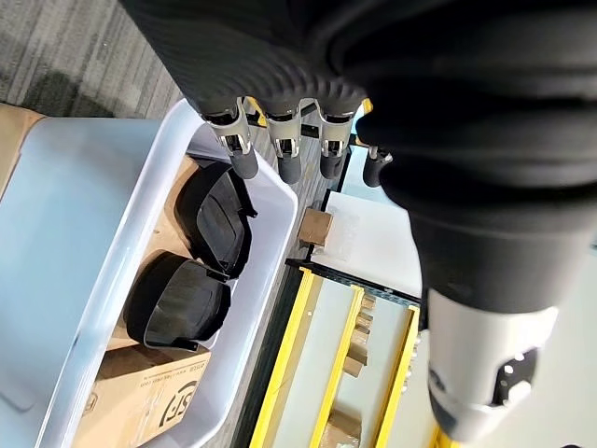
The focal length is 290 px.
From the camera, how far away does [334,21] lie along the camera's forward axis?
0.055 meters

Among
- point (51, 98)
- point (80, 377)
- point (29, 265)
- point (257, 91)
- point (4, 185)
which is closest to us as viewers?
point (257, 91)

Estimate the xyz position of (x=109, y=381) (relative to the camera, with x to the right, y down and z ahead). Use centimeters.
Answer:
(-23.0, 16.4, 34.4)

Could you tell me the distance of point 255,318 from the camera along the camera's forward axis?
1.878 ft

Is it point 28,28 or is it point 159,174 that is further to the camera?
point 28,28

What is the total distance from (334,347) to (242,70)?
1.961 metres

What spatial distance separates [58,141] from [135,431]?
0.405 metres

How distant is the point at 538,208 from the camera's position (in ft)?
0.163

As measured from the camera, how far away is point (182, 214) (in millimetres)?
384

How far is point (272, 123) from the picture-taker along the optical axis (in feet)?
0.471

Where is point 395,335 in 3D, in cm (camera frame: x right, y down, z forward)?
(53.7, 56.4, 174.9)

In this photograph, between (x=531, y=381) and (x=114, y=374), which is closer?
(x=531, y=381)

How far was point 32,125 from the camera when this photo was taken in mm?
403

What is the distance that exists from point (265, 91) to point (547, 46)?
0.232ft

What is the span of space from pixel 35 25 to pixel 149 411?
602 mm

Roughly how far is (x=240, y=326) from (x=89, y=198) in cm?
34.1

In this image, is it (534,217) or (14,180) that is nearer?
(534,217)

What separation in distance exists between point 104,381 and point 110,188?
0.729 feet

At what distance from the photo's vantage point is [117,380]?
0.353 metres

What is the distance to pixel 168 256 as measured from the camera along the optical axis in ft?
1.296

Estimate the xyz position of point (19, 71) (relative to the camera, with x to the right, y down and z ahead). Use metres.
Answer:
(-0.430, -0.256, 0.429)

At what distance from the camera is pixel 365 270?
1894 millimetres

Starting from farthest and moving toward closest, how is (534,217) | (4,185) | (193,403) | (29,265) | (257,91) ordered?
(193,403) > (4,185) > (29,265) > (257,91) > (534,217)
